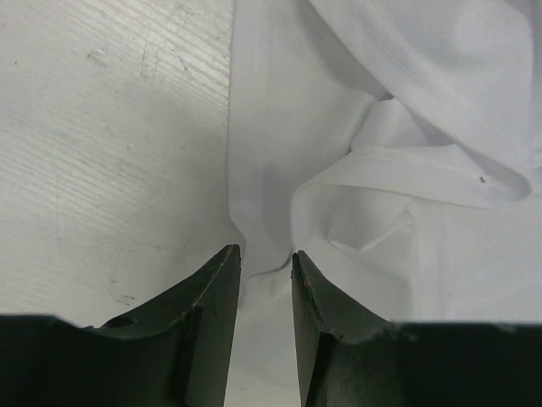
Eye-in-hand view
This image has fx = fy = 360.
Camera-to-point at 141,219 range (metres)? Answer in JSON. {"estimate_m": 0.183}
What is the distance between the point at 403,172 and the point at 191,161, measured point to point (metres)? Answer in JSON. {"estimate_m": 0.103}
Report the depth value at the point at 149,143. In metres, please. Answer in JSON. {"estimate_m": 0.175}
